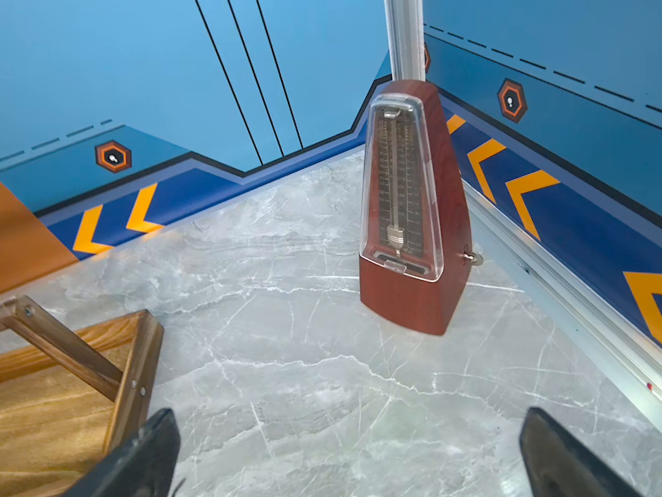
Is the dark red pyramid-shaped metronome at pixel (417,243) on the gripper's right or left side?
(A) right (B) left
Answer: (A) right
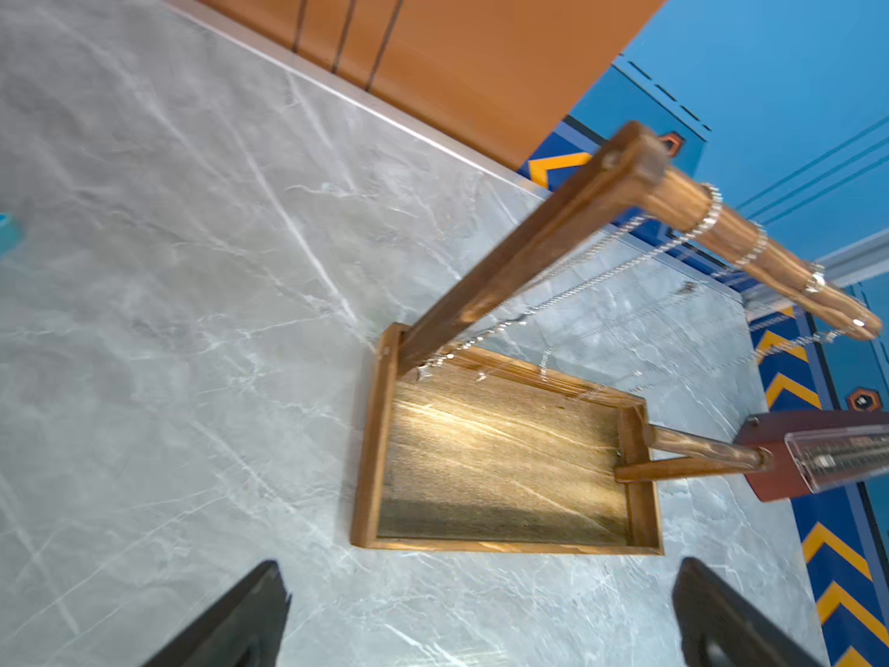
Is the jewelry display stand at pixel (544,430) on the gripper's right or left side?
(A) left (B) right
Answer: (B) right
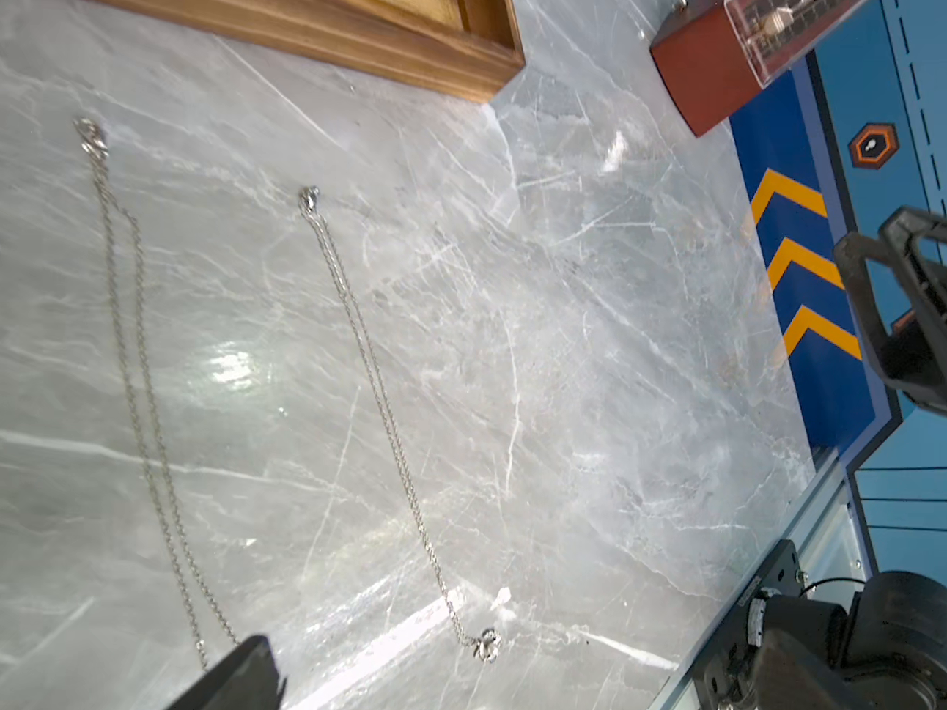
Is the brown jewelry display stand at pixel (405,15) on the gripper's right or left side?
(A) right (B) left
Answer: (B) left
